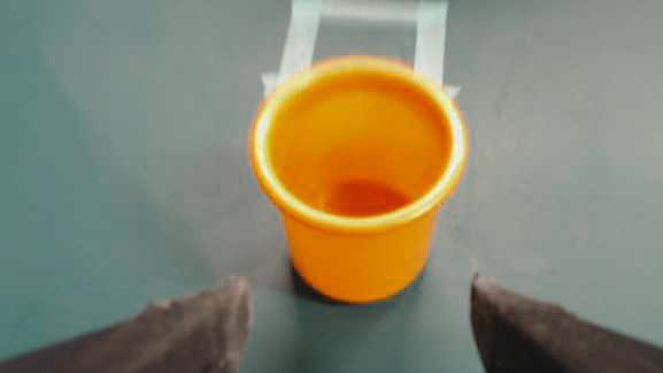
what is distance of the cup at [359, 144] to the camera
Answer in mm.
230 mm.
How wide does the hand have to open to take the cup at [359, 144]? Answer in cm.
5.3 cm.
